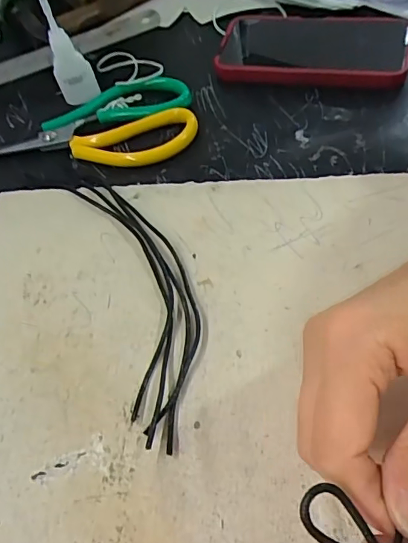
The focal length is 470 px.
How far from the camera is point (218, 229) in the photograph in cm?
31.1

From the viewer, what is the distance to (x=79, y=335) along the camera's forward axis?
0.280 m

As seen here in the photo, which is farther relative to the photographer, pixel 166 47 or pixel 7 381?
pixel 166 47

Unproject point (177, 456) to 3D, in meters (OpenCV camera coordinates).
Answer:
(-0.013, 0.091, 0.226)

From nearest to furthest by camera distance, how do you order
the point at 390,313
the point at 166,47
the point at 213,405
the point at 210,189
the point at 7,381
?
1. the point at 390,313
2. the point at 213,405
3. the point at 7,381
4. the point at 210,189
5. the point at 166,47

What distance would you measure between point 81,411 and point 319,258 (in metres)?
0.161

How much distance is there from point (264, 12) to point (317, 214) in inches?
11.73

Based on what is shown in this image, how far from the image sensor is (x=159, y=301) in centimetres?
28.5

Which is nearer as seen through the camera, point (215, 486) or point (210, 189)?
point (215, 486)

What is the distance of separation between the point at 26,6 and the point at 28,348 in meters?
0.386

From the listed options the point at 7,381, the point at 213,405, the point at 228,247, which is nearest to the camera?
the point at 213,405

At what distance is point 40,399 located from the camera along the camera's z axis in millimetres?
259

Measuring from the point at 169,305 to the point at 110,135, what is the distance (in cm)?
19.8

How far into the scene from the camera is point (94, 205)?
340 mm

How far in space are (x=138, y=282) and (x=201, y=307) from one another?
0.150ft

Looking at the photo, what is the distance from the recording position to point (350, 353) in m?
0.145

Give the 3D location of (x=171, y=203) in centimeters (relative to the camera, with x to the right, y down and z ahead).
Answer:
(-2.1, -4.4, 33.1)

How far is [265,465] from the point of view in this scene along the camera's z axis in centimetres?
21.5

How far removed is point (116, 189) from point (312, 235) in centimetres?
14.3

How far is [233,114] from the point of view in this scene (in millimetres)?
419

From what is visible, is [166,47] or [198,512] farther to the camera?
[166,47]

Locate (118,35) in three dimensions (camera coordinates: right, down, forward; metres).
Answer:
(-0.077, -0.217, 0.487)

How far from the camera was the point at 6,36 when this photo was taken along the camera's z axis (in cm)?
56.7
